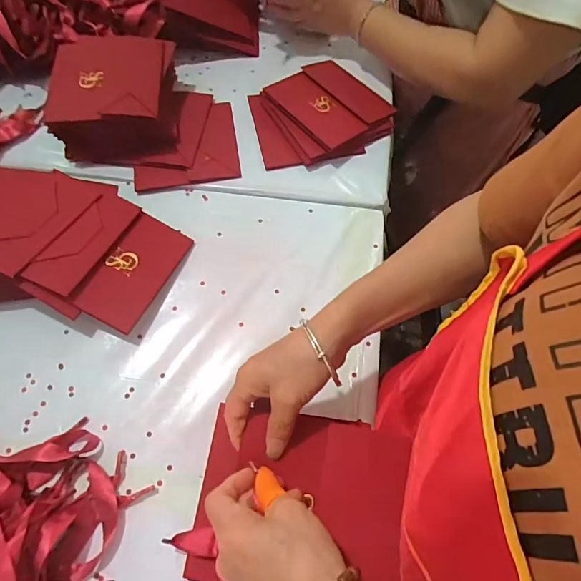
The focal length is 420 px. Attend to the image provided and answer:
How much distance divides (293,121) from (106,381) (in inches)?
15.77

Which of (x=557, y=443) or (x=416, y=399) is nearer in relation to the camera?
(x=557, y=443)

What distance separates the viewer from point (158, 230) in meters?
0.509

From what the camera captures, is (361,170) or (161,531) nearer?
(161,531)

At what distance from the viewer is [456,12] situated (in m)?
0.516

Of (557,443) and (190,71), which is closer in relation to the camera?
(557,443)

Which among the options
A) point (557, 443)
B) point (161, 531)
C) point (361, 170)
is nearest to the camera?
point (557, 443)

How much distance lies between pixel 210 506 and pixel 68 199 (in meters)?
0.378

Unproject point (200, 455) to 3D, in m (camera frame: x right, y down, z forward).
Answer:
(-0.089, 0.163, 0.417)

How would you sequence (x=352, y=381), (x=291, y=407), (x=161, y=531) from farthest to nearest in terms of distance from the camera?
(x=352, y=381)
(x=161, y=531)
(x=291, y=407)

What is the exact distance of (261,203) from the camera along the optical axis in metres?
0.547

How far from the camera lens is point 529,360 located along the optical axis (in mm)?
161

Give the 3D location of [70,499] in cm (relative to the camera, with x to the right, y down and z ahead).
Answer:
(-20.0, 19.0, 38.3)

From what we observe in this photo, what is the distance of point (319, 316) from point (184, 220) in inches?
10.82

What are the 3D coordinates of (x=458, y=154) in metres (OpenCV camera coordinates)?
(0.262, -0.213, 0.657)

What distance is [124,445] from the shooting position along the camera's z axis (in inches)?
16.49

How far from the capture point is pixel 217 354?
1.515 ft

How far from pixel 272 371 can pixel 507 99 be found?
0.450 meters

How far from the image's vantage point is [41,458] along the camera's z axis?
388mm

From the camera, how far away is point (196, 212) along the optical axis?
538 millimetres

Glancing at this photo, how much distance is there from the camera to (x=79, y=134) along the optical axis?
553 mm

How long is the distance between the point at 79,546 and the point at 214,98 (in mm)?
571

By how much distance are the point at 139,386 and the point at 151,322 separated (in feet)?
0.238
